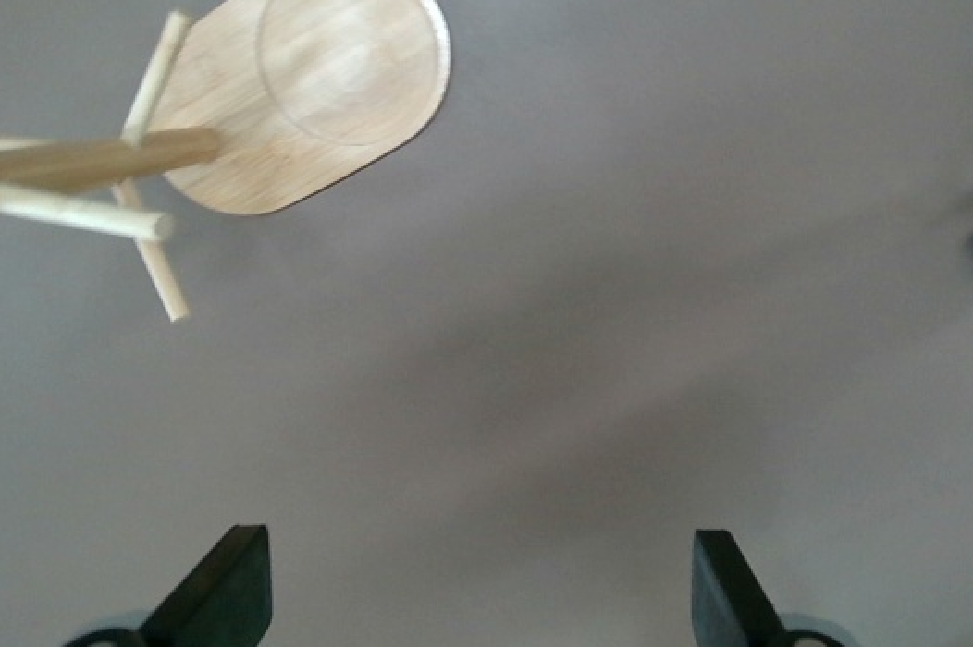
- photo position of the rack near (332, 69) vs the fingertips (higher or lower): higher
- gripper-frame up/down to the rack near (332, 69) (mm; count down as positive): -168
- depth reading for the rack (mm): 466
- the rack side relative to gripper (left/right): left
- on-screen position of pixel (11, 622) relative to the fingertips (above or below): below
